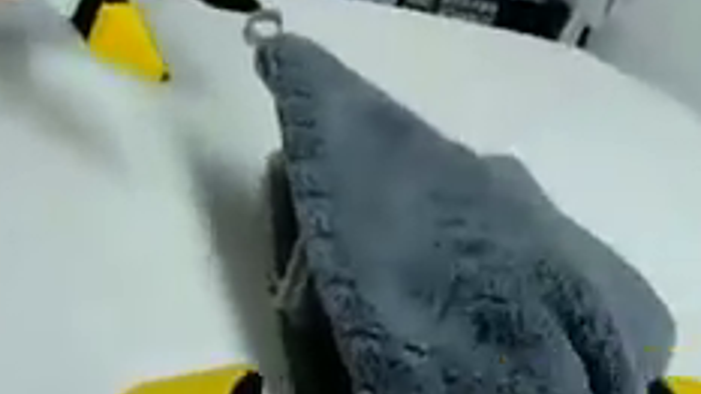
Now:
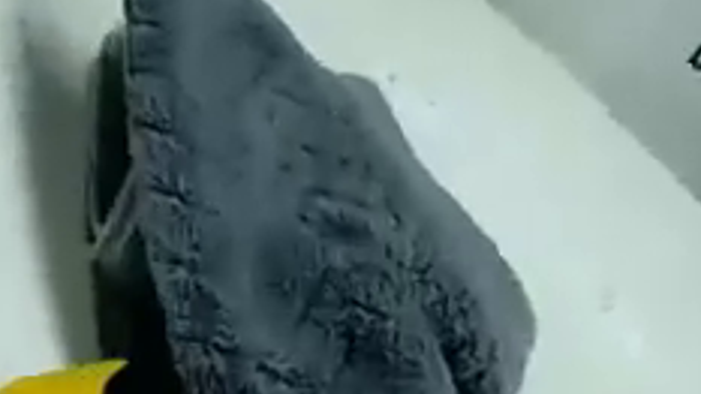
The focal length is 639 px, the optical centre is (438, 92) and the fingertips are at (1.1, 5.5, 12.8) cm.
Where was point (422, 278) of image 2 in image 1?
[538, 271]
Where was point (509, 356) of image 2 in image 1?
[636, 334]
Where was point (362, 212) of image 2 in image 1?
[486, 232]
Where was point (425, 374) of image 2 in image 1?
[548, 344]
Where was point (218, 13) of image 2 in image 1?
[357, 112]
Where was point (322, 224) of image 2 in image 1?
[454, 246]
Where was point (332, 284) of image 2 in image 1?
[464, 285]
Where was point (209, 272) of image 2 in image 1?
[364, 287]
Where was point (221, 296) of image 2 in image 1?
[374, 302]
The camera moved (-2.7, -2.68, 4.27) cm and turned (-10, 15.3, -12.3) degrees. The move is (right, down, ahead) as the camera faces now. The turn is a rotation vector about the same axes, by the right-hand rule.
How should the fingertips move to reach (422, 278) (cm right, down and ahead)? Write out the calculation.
Same point in image 1: (538, 271)
Lens distortion: small
With the camera's turn undone = (538, 271) rotated by (10, -15.3, 12.3) degrees = (339, 154)
Disparity in y = 154 - 278 = -124 px
Pixels from centre = 154 - 92 = 62 px
Depth = (focal length · move down - pixels from centre · move ahead) / disparity = (639 · (-2.68) - 62 · 4.27) / (-124) = (-1712.52 - 264.74) / (-124) = -1977.26 / (-124) = 15.9 cm
Right of the camera = (x - centre x) · depth / focal length = (422 - 438) · 15.9 / 639 = -0.4 cm
Down from the camera = (y - centre y) · depth / focal length = (278 - 92) · 15.9 / 639 = 4.6 cm
From the fingertips = (right, down, depth) - fingertips = (-0.4, 4.6, 15.9) - (1.1, 5.5, 12.8) = (-1.5, -0.9, 3.1) cm
Between the fingers? no
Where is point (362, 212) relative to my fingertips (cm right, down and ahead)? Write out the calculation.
Same point in image 1: (486, 232)
Lens distortion: small
With the camera's turn undone = (486, 232) rotated by (10, -15.3, 12.3) degrees = (296, 109)
Disparity in y = 109 - 212 = -103 px
Pixels from centre = 109 - 92 = 17 px
Depth = (focal length · move down - pixels from centre · move ahead) / disparity = (639 · (-2.68) - 17 · 4.27) / (-103) = (-1712.52 - 72.59) / (-103) = -1785.11 / (-103) = 17.3 cm
Right of the camera = (x - centre x) · depth / focal length = (362 - 438) · 17.3 / 639 = -2.1 cm
Down from the camera = (y - centre y) · depth / focal length = (212 - 92) · 17.3 / 639 = 3.2 cm
From the fingertips = (right, down, depth) - fingertips = (-2.1, 3.2, 17.3) - (1.1, 5.5, 12.8) = (-3.2, -2.3, 4.5) cm
Between the fingers? no
